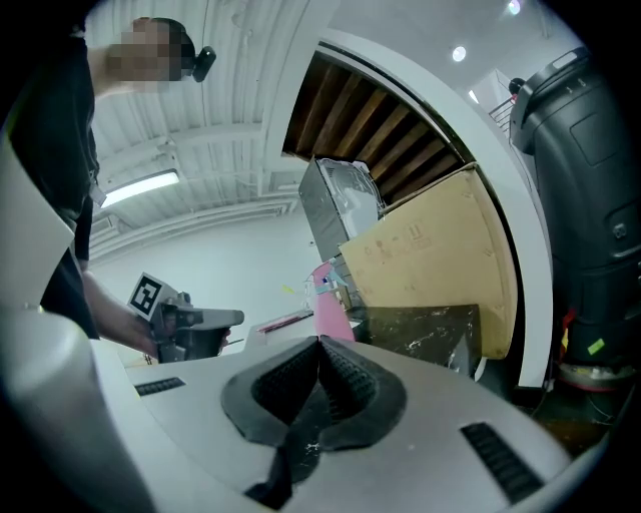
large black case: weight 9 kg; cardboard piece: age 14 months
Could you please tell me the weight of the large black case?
The large black case weighs 9 kg.

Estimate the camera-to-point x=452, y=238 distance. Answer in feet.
0.9

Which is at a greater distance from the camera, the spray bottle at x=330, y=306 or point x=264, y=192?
point x=264, y=192

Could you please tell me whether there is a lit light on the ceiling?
Yes, there is.

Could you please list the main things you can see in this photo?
Person, handheld device, pink spray bottle, cardboard, large black case, ceiling light

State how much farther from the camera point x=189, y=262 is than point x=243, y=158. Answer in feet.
1.1

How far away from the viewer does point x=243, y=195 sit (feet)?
8.4

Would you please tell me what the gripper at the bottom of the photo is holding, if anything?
The gripper does not appear to be holding anything.

